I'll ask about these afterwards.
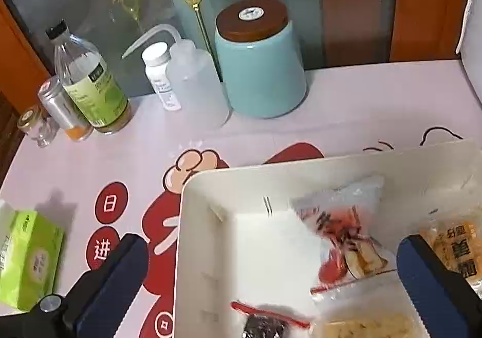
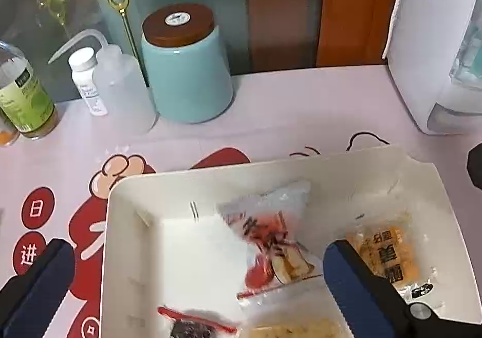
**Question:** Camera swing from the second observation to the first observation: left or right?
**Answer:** left

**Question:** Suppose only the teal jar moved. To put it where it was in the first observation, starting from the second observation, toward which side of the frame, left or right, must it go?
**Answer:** right

